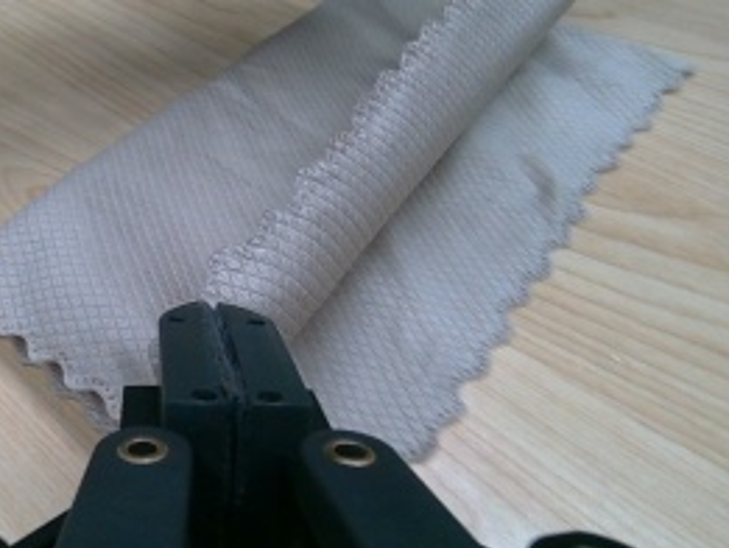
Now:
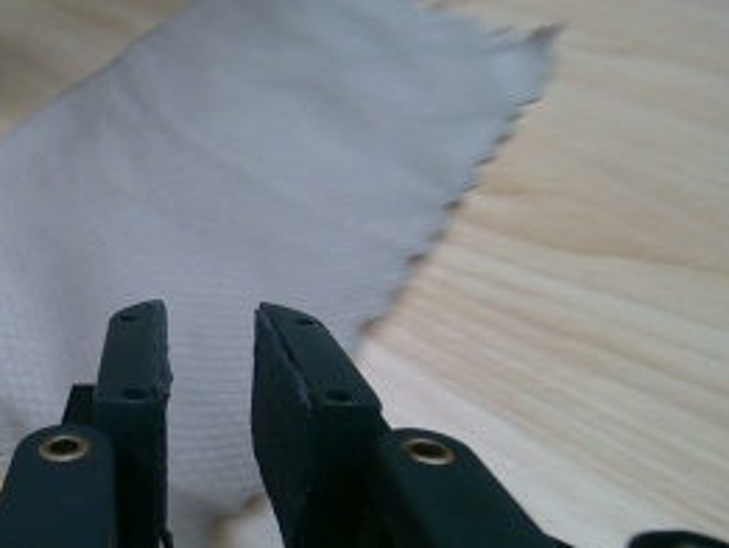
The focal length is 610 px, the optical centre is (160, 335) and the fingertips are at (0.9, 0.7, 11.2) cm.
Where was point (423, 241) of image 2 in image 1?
[544, 248]
